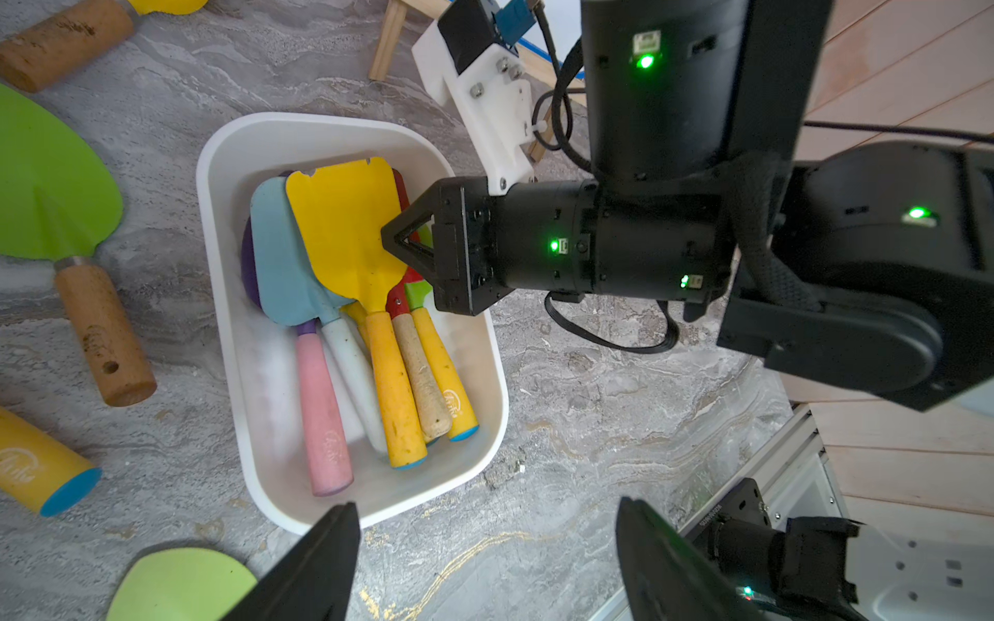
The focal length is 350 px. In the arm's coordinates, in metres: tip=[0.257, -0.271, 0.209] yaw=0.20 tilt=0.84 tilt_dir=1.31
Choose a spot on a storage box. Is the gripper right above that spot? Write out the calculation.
Storage box: at (223, 280)
Where the gripper would land: (381, 457)
Offset right in the image ≈ -0.097 m
Offset up in the image ≈ 0.092 m
Image right, in the arm's axes = (cos(yaw), sin(yaw)) = (cos(0.20), sin(0.20)) = (0.980, 0.199)
Image up, in the arm's axes = (-sin(yaw), cos(yaw)) = (-0.199, 0.980)
Move = offset right * image right + offset up * image up = -0.097 * (0.980, 0.199) + 0.092 * (-0.199, 0.980) = (-0.113, 0.071) m
Goal = tip + move = (0.257, -0.271) + (-0.113, 0.071) = (0.144, -0.200) m
Length of the move = sqrt((-0.113)^2 + 0.071^2) = 0.133 m
Lined up (within 0.02 m)? 0.133 >= 0.02, so no
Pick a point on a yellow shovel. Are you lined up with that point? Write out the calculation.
Yellow shovel: at (344, 226)
Where the gripper would land: (381, 457)
Offset right in the image ≈ -0.039 m
Offset up in the image ≈ 0.140 m
Image right, in the arm's axes = (cos(yaw), sin(yaw)) = (cos(0.20), sin(0.20)) = (0.980, 0.199)
Image up, in the arm's axes = (-sin(yaw), cos(yaw)) = (-0.199, 0.980)
Move = offset right * image right + offset up * image up = -0.039 * (0.980, 0.199) + 0.140 * (-0.199, 0.980) = (-0.066, 0.129) m
Goal = tip + move = (0.257, -0.271) + (-0.066, 0.129) = (0.191, -0.142) m
Length of the move = sqrt((-0.066)^2 + 0.129^2) = 0.145 m
Lined up (within 0.02 m)? 0.145 >= 0.02, so no
